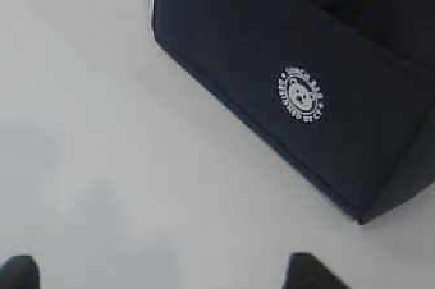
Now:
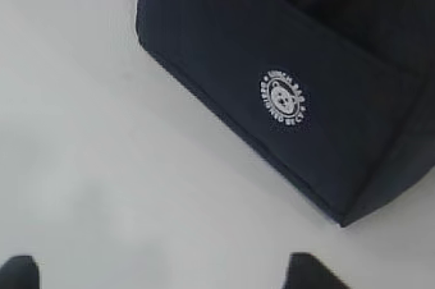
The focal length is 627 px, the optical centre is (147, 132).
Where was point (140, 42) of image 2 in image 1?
[156, 40]
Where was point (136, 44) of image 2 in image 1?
[152, 41]
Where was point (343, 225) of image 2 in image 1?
[361, 223]
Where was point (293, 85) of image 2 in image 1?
[311, 81]
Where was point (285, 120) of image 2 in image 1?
[303, 117]
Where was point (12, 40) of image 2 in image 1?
[28, 38]
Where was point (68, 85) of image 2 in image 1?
[84, 82]
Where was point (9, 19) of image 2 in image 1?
[26, 18]
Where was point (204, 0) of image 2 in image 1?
out of view
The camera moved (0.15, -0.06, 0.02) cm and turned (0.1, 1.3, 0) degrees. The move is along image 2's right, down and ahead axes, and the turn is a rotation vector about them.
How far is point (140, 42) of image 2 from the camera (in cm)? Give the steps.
In image 1: (156, 40)
Lens distortion: small
Without the rotation = (156, 40) rotated by (-0.1, -1.3, 0) degrees = (142, 41)
Parallax in x = 142 - 140 = 2 px, too small to triangulate
Estimated depth: about 48.6 cm
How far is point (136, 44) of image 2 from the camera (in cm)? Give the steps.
In image 1: (152, 41)
Lens distortion: small
Without the rotation = (152, 41) rotated by (-0.1, -1.3, 0) degrees = (138, 42)
Parallax in x = 138 - 136 = 2 px, too small to triangulate
Estimated depth: about 48.6 cm
